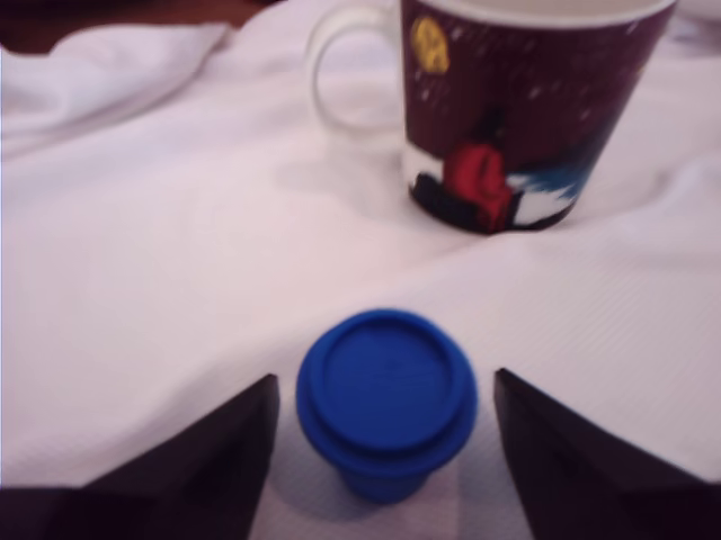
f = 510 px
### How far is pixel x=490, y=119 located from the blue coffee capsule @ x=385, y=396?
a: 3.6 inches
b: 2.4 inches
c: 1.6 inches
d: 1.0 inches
a

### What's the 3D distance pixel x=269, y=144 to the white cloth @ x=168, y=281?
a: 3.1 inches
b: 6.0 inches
a

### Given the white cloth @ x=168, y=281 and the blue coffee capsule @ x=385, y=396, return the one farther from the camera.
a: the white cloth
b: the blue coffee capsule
a

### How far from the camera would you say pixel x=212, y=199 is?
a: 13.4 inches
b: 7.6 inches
b

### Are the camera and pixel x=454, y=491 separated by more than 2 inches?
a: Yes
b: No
a

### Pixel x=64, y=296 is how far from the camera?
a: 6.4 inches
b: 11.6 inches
a

